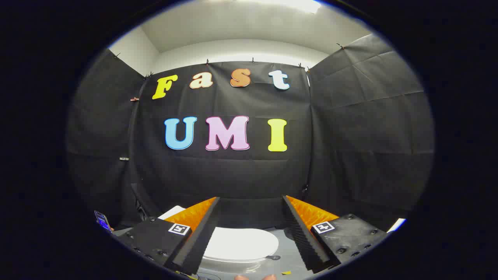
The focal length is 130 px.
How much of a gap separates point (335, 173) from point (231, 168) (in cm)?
82.4

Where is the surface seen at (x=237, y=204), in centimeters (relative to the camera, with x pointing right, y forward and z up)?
(-12.1, 95.8, -56.8)

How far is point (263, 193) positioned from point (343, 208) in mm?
686

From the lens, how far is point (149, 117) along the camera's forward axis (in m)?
0.924

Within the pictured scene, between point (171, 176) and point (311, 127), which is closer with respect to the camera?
point (171, 176)

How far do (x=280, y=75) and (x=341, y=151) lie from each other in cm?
99.9

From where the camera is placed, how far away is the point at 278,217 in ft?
3.264

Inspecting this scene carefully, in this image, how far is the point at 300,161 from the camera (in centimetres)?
105.5

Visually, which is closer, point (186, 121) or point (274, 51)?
point (186, 121)

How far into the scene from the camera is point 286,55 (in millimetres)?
1171

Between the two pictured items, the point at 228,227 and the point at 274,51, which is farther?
the point at 274,51

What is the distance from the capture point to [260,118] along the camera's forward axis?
104.7 cm

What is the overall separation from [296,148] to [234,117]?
0.604m

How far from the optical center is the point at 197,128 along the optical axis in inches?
38.72

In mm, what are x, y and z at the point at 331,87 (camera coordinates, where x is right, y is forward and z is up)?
(673, 823, 560)

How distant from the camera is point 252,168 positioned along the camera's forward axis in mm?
999

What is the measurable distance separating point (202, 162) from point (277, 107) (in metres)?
0.830

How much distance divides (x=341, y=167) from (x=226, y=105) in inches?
42.78

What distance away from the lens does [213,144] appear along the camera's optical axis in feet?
3.234

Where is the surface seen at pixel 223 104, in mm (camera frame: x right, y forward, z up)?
(-249, 1033, 405)

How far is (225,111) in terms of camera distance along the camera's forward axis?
102.7 centimetres
